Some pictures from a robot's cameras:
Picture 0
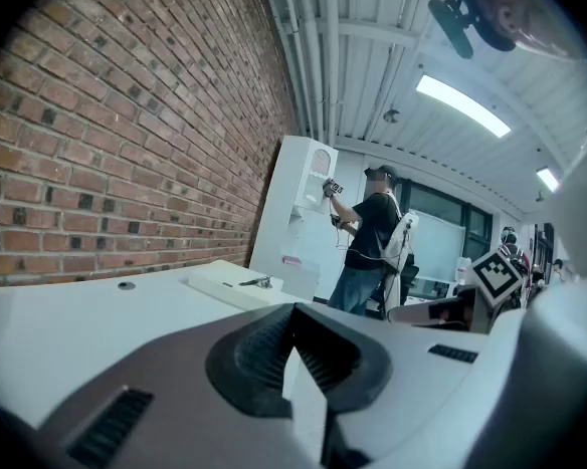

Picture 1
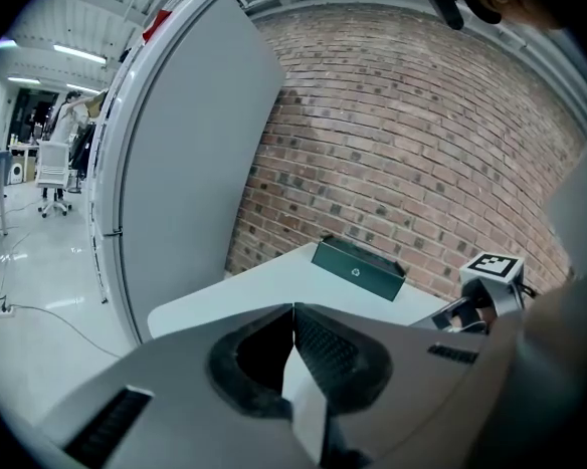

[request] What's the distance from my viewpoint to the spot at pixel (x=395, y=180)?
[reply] ~20.1 in
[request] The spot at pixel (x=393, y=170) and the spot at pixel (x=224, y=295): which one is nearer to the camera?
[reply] the spot at pixel (x=224, y=295)
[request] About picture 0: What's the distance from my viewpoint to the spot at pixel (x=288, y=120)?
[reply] ~56.0 in
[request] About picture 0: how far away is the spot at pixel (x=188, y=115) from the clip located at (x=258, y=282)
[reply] ~28.9 in
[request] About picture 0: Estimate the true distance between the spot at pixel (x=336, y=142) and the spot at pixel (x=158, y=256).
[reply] ~111.9 in
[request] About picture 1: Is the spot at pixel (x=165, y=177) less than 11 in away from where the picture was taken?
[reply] no
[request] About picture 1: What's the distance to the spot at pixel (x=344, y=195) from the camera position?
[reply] ~23.3 in
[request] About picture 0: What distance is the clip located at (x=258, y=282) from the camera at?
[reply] ~22.0 in
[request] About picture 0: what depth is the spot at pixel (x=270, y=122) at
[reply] ~42.3 in
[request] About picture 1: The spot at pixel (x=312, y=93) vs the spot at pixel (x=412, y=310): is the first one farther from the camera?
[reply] yes
